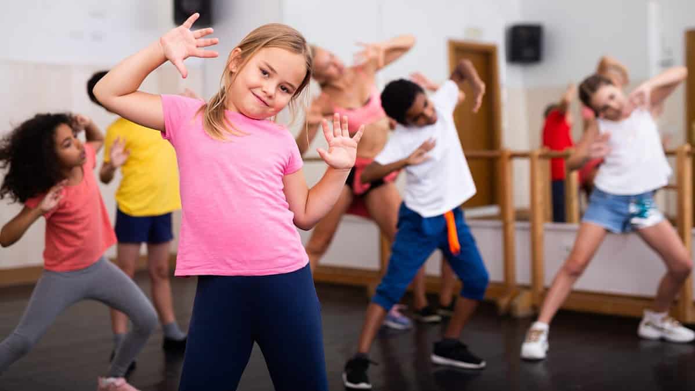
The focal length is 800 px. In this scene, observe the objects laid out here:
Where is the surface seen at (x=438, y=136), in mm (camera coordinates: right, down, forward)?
(367, -238, 3227)

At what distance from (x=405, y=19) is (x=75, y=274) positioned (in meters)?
5.28

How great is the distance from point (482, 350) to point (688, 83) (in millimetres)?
5614

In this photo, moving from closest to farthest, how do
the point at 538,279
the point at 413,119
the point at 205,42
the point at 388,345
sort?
the point at 205,42 < the point at 413,119 < the point at 388,345 < the point at 538,279

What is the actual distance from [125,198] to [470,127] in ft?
18.5

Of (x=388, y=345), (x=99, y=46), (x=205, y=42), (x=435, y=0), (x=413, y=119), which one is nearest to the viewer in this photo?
(x=205, y=42)

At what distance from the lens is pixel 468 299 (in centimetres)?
331

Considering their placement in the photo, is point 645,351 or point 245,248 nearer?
point 245,248

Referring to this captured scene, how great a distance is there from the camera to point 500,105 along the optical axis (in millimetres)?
9094

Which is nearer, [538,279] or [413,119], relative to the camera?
[413,119]

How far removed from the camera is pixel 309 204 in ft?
5.89

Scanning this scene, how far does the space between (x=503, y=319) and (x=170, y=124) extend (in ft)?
10.1

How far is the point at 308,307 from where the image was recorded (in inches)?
67.6

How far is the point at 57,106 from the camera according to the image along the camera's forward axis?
20.5 feet

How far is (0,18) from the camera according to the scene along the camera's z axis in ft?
19.4

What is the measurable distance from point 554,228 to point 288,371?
3165 millimetres

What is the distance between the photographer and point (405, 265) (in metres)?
3.23

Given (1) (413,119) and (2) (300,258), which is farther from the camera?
(1) (413,119)

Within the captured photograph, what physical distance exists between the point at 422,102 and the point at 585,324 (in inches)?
68.8

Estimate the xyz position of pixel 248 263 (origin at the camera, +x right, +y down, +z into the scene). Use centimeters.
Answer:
(-21, 14, 167)

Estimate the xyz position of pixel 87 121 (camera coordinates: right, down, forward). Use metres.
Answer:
(-0.98, -0.28, 3.02)

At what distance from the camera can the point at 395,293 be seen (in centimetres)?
322

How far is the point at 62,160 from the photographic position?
9.11 ft
